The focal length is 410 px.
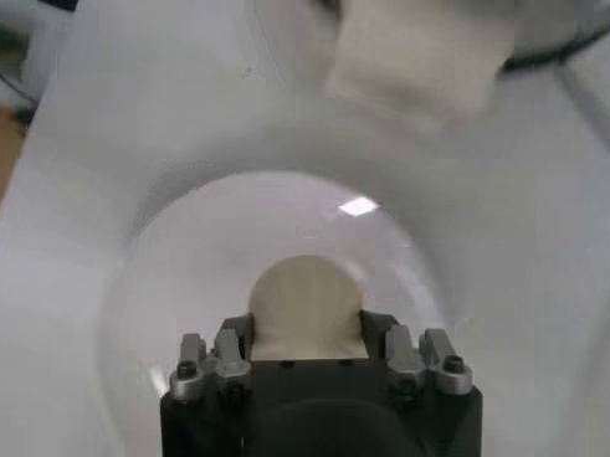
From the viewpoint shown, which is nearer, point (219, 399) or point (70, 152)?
point (219, 399)

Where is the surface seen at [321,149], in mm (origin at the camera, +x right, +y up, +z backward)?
(15, 75, -391)

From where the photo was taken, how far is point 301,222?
37.2 cm

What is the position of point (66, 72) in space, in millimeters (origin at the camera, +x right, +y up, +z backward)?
(-214, 139, -362)

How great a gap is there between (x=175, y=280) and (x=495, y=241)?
312 mm

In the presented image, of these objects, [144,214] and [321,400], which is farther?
[144,214]

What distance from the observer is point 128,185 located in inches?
14.55

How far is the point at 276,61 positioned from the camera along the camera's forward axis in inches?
15.14

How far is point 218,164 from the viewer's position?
0.379 meters

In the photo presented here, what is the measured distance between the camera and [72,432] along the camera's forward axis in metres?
0.364

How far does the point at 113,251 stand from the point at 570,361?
1.535 feet

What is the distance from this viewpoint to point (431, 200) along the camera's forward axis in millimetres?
404

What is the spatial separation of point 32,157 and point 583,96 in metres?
0.537

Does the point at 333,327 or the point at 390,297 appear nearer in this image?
the point at 333,327

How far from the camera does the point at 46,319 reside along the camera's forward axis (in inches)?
14.22

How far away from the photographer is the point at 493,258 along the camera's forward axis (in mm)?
412

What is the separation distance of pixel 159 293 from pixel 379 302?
7.99 inches
